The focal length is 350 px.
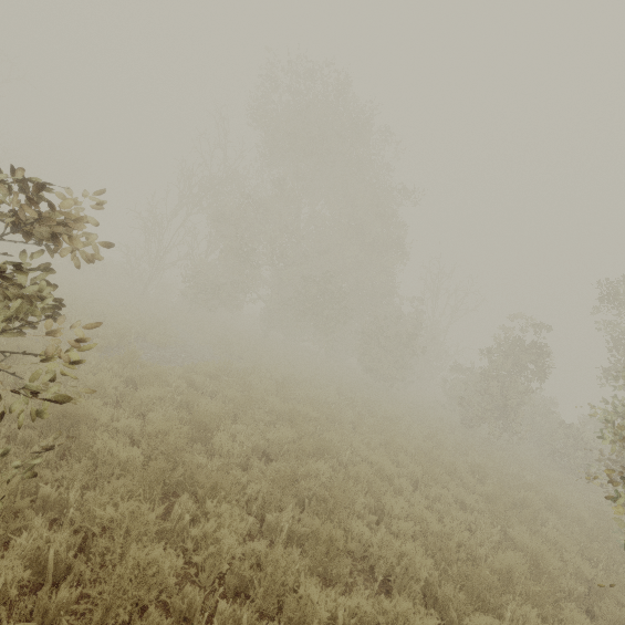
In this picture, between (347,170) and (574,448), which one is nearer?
(574,448)

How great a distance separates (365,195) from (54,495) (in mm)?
22791

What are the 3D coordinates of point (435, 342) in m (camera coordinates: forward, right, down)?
(30.50, 10.72, 2.60)

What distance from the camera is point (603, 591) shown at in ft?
20.1

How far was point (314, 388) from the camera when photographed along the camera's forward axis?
14309mm

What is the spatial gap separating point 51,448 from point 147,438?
183cm

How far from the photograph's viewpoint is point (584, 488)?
14.4m

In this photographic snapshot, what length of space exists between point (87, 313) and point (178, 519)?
11.6 m

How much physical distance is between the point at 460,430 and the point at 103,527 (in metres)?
15.6

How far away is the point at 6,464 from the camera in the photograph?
4542 millimetres

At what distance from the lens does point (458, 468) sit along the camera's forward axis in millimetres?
9841

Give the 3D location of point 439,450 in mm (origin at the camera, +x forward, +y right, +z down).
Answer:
(10710, 3924, 4257)

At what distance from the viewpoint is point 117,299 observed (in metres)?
22.1

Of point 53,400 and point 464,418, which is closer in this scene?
point 53,400

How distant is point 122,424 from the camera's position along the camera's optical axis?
6.06 m

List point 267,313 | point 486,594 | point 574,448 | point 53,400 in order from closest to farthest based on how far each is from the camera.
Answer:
point 53,400 < point 486,594 < point 574,448 < point 267,313

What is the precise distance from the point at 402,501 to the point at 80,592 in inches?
205

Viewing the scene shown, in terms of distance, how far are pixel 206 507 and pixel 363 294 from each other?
21.7 m

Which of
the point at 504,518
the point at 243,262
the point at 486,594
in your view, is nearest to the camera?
the point at 486,594

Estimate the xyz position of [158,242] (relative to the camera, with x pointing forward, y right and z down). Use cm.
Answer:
(2435, -1038, -471)

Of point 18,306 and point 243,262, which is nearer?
point 18,306

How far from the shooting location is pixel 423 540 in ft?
18.7

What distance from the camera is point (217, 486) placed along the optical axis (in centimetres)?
483
